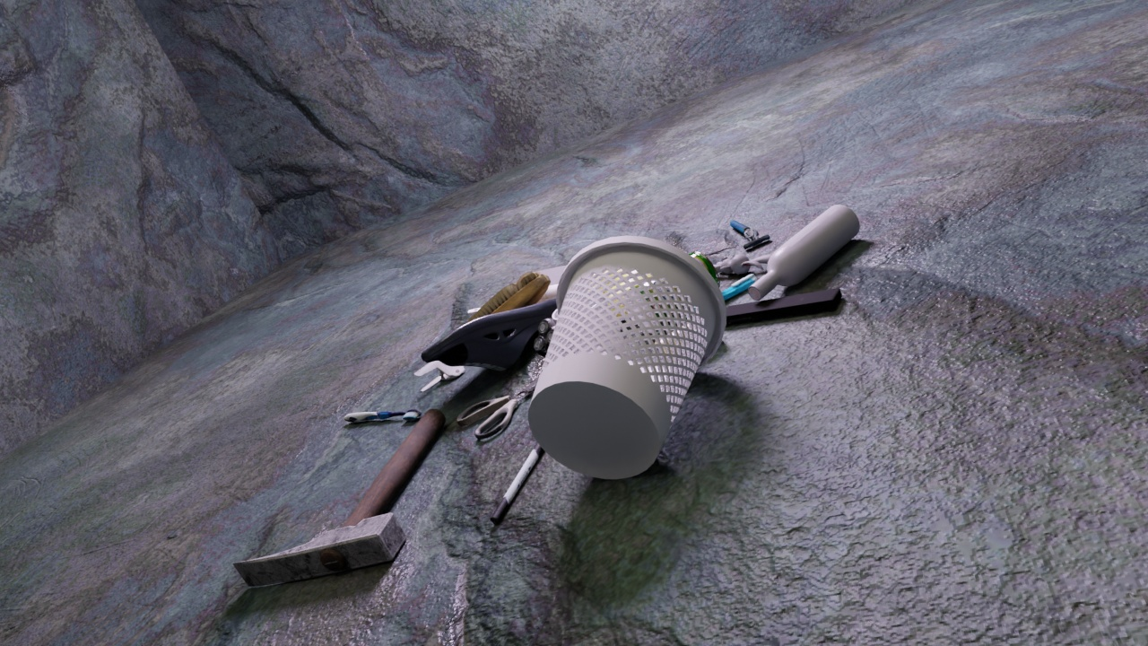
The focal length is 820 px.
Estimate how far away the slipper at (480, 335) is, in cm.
125.5
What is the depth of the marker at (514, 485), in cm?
90.7
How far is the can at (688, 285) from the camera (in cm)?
113.3
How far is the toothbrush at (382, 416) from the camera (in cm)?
126.7
